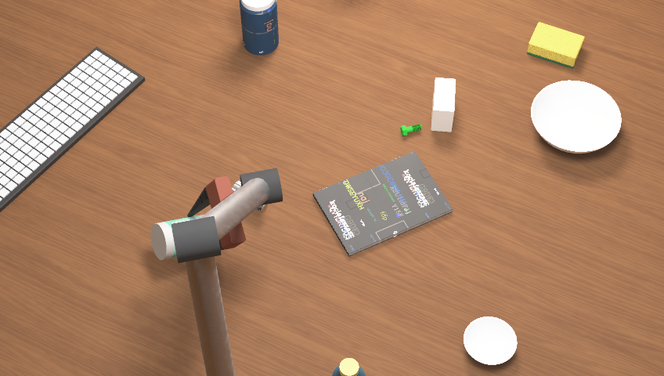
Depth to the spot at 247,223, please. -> 2.1 m.
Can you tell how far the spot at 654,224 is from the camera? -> 2.1 m.
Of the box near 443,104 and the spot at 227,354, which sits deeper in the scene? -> The box near 443,104.
